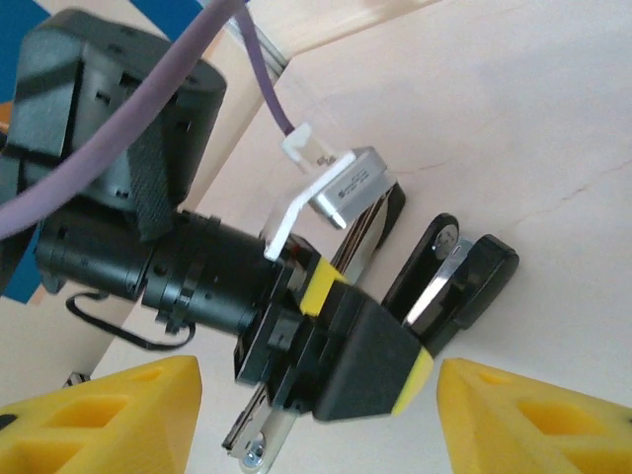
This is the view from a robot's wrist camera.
For the point at x=337, y=140 versus the point at x=240, y=438, closer to the camera is the point at x=240, y=438.
Of the point at x=322, y=238 and the point at x=94, y=248, the one farther from the camera is the point at x=322, y=238.
Between the point at x=49, y=402 and the point at x=36, y=61, the one that comes first in depth is the point at x=49, y=402.
Along the camera's viewing axis, the point at x=161, y=410 is 2.8 in out.
In the real scene, the point at x=161, y=410 and the point at x=337, y=140 are separated by 18.7 in, point to point.
From the point at x=322, y=238 to the point at x=94, y=248 it is 10.9 in.
